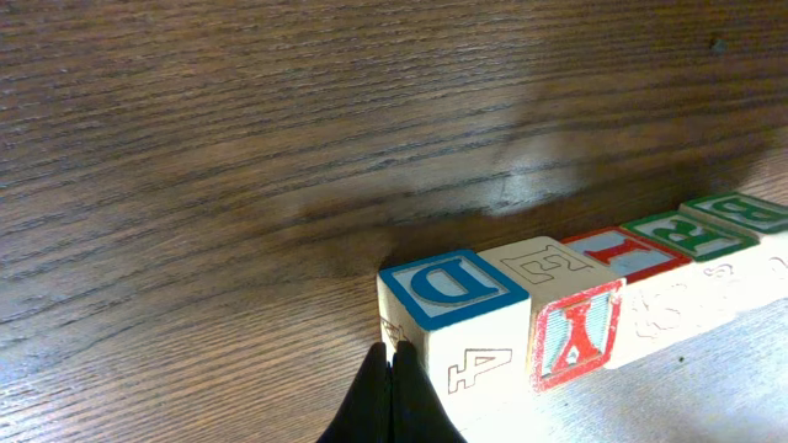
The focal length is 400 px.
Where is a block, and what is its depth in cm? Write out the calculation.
Location: (573, 287)
Opposite edges: (540, 238), (591, 370)
Size in the image = √((591 - 540)² + (370 - 238)²) = 142 px
Physical size ≈ 4.0 cm
Distance = focal length × physical size / size in the image = 400 × 4.0 / 142 = 11.3 cm
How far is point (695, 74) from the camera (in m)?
0.134
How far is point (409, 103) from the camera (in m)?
0.098
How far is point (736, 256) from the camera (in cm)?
12.4
